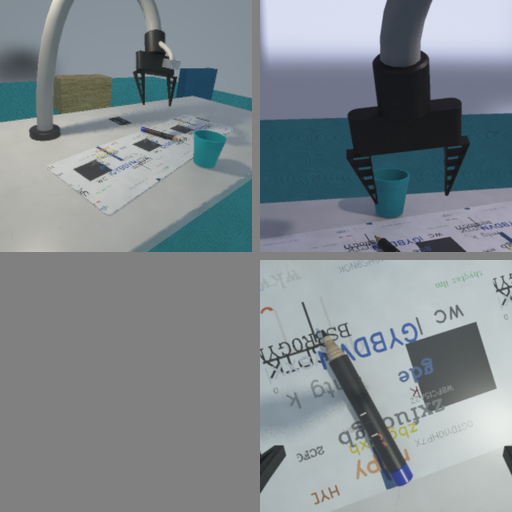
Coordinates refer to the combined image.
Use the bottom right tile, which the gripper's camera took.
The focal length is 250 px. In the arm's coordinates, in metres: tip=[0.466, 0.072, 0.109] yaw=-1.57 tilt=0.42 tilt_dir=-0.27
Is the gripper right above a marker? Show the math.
Marker: at (367, 412)
Going straight down, the gripper lands at: (389, 417)
Offset right in the picture ≈ -0.018 m
Offset up in the picture ≈ 0.007 m
Picture right, in the arm's axes = (cos(yaw), sin(yaw)) = (cos(-1.57), sin(-1.57)) = (0.001, -1.000)
Picture up, in the arm's axes = (-sin(yaw), cos(yaw)) = (1.000, 0.001)
Move = offset right × picture right + offset up × picture up = -0.018 × (0.001, -1.000) + 0.007 × (1.000, 0.001) = (0.007, 0.018) m
New position = tip + move = (0.466, 0.072) + (0.007, 0.018) = (0.473, 0.090) m
Distance to move = √(0.007² + 0.018²) = 0.019 m
Lined up (within 0.02 m)? 0.019 < 0.02, so yes
